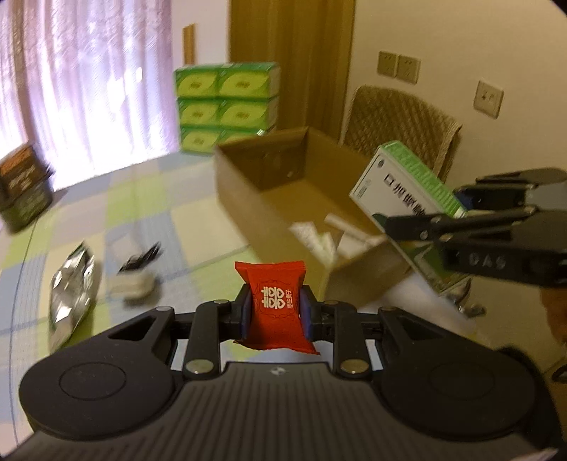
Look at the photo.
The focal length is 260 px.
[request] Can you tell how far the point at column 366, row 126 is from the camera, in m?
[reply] 0.861 metres
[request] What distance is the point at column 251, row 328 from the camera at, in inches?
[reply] 5.1 inches
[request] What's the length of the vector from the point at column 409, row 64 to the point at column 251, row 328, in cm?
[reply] 91.9 centimetres
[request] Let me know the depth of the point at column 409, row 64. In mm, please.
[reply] 674 millimetres
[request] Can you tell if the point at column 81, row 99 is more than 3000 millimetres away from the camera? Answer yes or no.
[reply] no
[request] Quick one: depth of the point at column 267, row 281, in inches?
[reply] 5.8 inches
